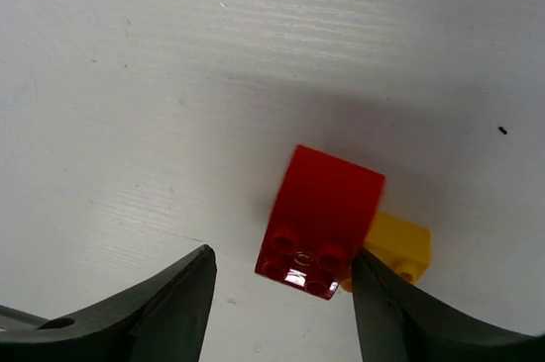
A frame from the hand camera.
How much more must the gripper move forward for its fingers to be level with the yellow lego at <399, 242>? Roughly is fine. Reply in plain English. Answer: That'd be 7 mm.
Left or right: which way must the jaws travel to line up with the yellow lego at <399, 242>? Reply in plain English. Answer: Looks like right.
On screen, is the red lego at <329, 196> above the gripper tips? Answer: Yes.
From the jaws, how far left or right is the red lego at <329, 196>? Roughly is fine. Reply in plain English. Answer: Looks like 16 mm right.
